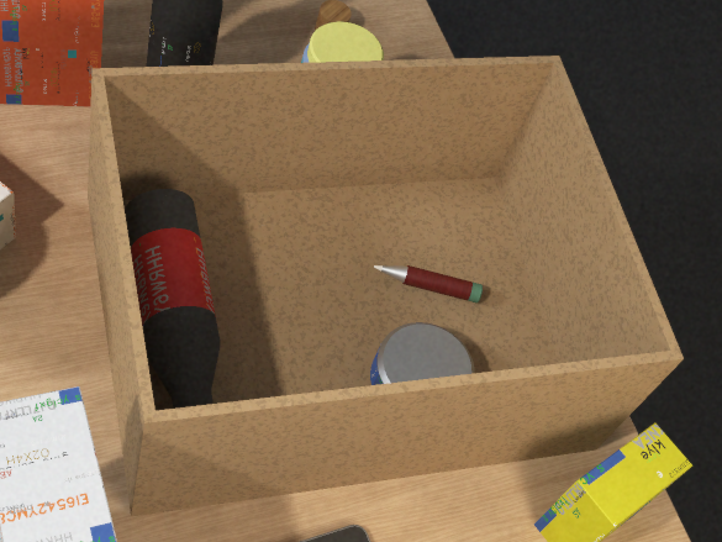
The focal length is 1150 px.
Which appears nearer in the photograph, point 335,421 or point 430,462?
point 335,421

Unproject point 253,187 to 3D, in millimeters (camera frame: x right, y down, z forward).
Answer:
(-99, -77, 1051)

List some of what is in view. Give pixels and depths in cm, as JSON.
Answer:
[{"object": "bottle", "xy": [174, 294], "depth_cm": 91.4}, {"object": "marker", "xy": [435, 282], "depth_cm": 102.9}, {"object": "box", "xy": [611, 494], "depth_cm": 86.5}]

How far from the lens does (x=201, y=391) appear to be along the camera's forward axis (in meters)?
0.890

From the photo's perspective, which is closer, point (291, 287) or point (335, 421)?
point (335, 421)

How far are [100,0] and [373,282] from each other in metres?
0.338

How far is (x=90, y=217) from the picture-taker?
1.005 meters

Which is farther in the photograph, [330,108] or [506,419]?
[330,108]

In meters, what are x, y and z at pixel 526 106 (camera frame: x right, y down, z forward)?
(0.150, -0.149, 1.042)

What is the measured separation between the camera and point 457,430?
2.872 feet

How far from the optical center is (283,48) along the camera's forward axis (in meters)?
1.166

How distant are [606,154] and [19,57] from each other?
1.276 m

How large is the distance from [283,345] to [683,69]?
1480 millimetres

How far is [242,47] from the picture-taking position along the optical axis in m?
1.155

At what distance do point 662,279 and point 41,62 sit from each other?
121.7 cm

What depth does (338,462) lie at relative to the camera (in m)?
0.876

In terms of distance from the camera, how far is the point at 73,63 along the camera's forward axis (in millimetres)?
1021

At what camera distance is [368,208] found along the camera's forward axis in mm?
1078
